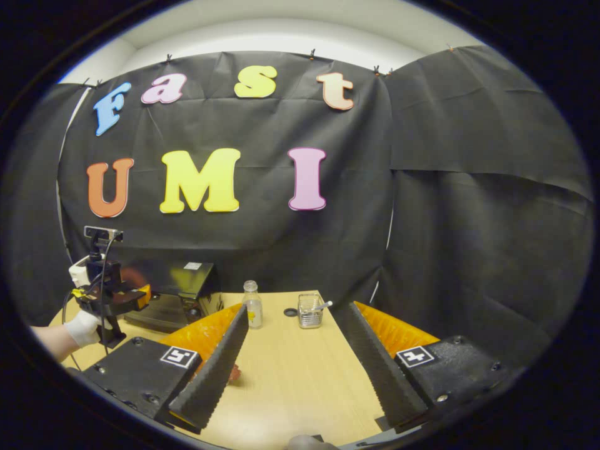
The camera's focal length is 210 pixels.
deeper of pixel (x=174, y=173) and pixel (x=463, y=200):
Pixel (x=174, y=173).
deeper of pixel (x=318, y=286) and pixel (x=457, y=235):
Pixel (x=318, y=286).
camera range to pixel (x=318, y=88):
29.8 inches.
lens-to-pixel (x=314, y=204) distance:
32.4 inches.
real distance pixel (x=318, y=88) to pixel (x=457, y=235):
37.1 inches.
pixel (x=400, y=93) depth from viewpoint:
27.7 inches.
